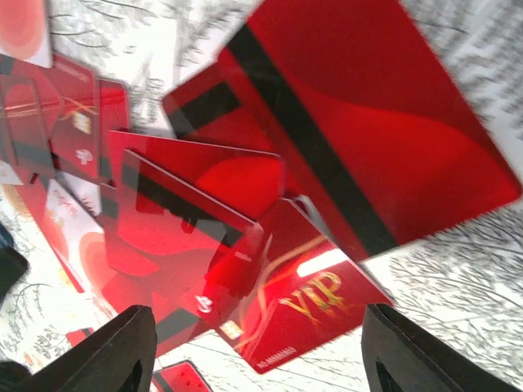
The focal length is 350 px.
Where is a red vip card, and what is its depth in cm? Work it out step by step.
Location: (387, 150)
Edges: (290, 168), (440, 65)
Size in pixels = sqrt((440 - 290)^2 + (168 - 65)^2) = 182 px
Real size ≈ 5.2 cm
Distance from the camera = focal length * real size / size in pixels = 350 * 5.2 / 182 = 10.0 cm
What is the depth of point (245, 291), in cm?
15.3
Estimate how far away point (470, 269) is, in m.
0.102
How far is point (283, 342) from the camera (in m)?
0.153
